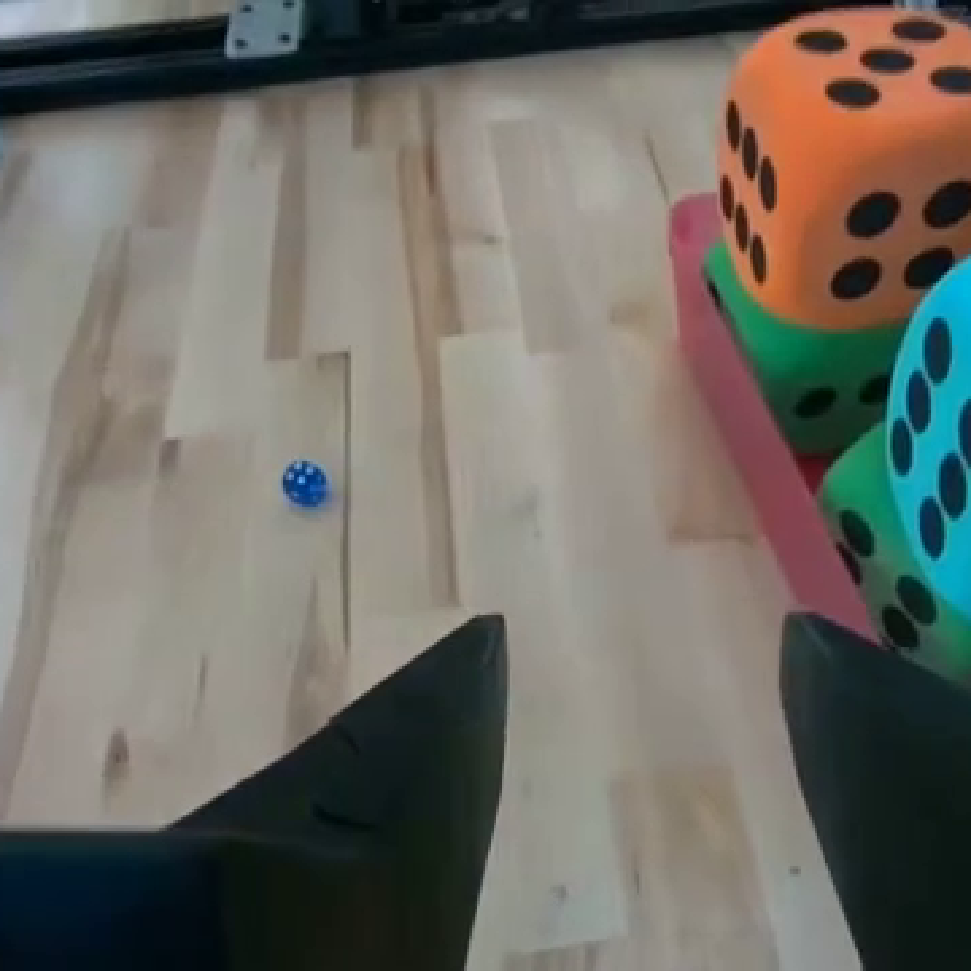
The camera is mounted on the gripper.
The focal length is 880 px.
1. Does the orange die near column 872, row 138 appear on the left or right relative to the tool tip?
Right
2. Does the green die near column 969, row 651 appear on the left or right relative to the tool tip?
Right
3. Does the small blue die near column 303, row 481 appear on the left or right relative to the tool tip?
Left
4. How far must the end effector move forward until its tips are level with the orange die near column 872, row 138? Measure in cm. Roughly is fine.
18 cm
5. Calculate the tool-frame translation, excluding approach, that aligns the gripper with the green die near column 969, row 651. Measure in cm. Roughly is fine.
Right: 11 cm, down: 8 cm
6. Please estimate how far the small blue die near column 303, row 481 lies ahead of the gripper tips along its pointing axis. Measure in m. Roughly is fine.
0.25 m
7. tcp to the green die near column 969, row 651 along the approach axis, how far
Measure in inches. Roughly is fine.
5 in
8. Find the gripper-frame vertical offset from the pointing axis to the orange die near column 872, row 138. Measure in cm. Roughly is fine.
Up: 7 cm
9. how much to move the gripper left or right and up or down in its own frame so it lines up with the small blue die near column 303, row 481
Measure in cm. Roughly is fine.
Left: 12 cm, down: 7 cm
